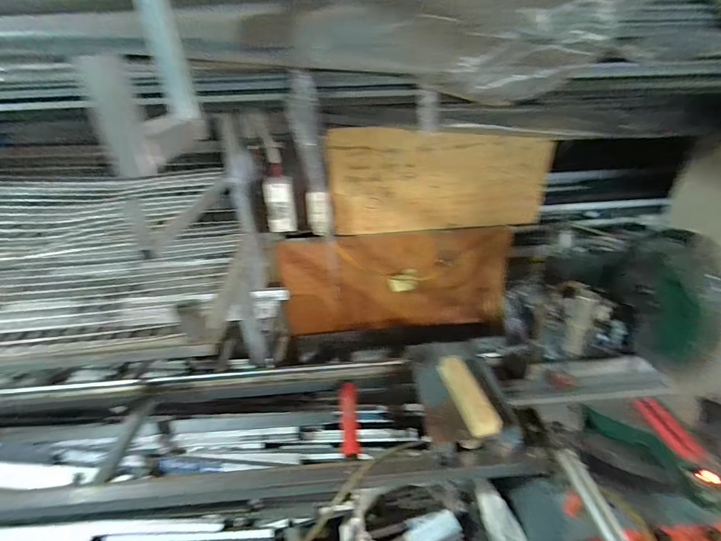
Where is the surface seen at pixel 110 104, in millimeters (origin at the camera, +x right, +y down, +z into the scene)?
(-246, -163, 362)

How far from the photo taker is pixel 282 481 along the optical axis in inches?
37.24

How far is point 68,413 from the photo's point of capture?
120.3 centimetres

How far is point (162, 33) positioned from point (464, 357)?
874mm

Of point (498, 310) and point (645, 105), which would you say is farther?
point (498, 310)

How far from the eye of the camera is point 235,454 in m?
0.992

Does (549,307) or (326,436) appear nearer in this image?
(326,436)

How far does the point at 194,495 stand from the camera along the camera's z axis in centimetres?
91.7

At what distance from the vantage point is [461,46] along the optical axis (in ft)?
2.124

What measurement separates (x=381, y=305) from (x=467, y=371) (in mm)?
465

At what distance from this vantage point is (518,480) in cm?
95.2

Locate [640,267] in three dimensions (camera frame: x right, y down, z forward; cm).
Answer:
(69.7, -0.9, 91.5)

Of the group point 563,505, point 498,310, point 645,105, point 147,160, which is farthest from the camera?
point 498,310

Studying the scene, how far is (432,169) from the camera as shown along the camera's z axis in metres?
1.027

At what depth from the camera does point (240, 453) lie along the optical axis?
100.1cm

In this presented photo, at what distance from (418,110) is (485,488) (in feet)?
3.275

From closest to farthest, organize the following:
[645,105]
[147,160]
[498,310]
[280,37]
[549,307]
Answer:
[147,160] → [280,37] → [645,105] → [549,307] → [498,310]

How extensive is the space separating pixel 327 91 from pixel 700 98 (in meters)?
1.051

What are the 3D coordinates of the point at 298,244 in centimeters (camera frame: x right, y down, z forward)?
(-19.4, -8.3, 115.2)

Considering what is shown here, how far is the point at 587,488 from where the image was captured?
700mm

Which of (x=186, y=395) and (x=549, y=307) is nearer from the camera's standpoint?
(x=186, y=395)

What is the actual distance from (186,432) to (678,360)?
4.094ft

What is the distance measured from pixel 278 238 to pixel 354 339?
0.652 m
